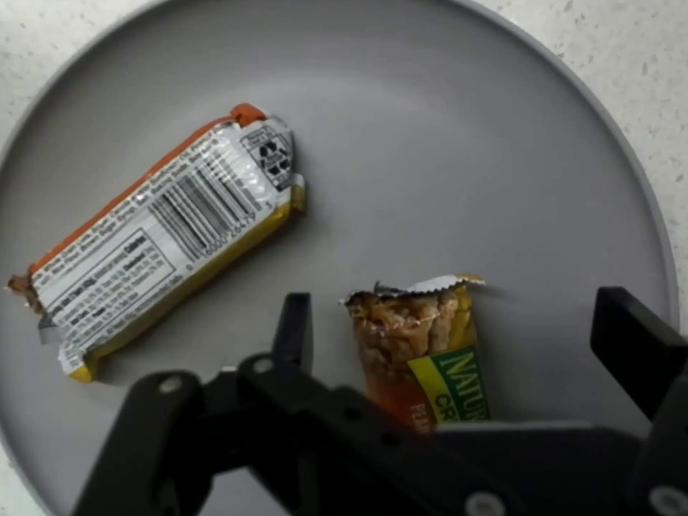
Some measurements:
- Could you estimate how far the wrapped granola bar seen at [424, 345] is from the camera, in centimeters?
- around 17.6 centimeters
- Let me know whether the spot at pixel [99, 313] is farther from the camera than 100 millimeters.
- yes
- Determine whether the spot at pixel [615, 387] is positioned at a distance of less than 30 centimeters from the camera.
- yes
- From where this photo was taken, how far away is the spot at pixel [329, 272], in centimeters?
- around 20.7 centimeters
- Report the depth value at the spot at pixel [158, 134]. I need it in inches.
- around 8.0 inches
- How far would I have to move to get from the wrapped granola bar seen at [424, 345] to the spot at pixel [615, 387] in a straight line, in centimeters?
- around 8.2 centimeters
